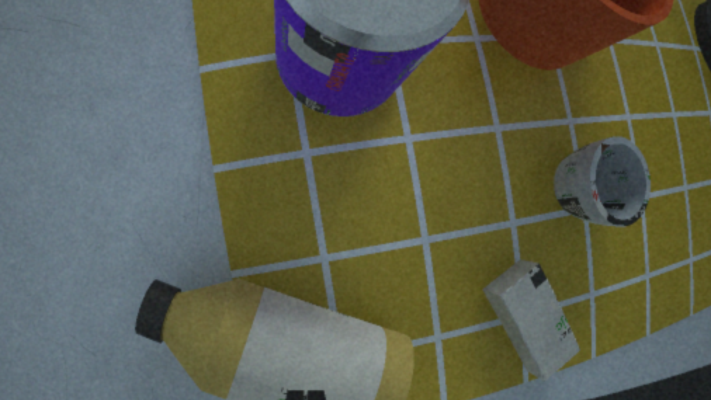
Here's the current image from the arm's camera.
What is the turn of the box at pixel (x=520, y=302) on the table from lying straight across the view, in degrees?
56
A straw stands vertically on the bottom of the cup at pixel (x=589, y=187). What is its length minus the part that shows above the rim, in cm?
4
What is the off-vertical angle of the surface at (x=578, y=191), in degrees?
4
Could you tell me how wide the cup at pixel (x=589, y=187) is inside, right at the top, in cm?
4
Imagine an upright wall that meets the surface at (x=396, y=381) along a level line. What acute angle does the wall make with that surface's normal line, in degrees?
25
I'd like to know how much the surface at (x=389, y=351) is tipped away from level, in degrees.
52
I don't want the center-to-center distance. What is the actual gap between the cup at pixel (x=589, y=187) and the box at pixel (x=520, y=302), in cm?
4
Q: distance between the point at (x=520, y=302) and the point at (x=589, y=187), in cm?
8
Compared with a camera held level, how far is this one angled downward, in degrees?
80
